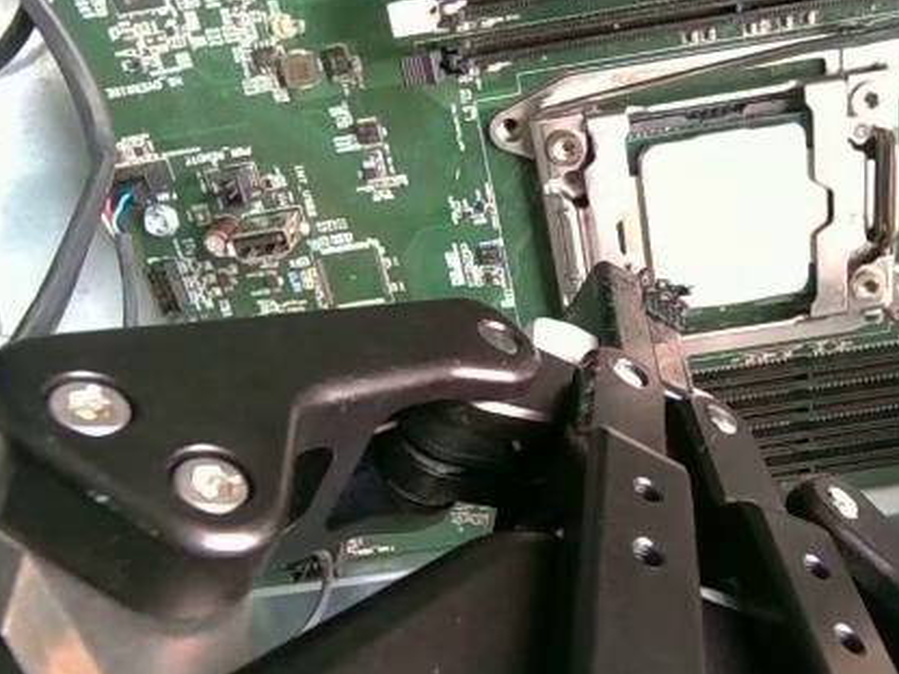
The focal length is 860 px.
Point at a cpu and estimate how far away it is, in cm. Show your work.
Location: (735, 212)
Endpoints: (646, 231), (827, 201)
Apparent size = √((827 - 646)² + (231 - 201)²) = 183 px
True size ≈ 4.3 cm
Depth = focal length × true size / apparent size = 860 × 4.3 / 183 = 20.2 cm
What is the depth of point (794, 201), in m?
0.202
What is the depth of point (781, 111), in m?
0.195
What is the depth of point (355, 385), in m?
0.091
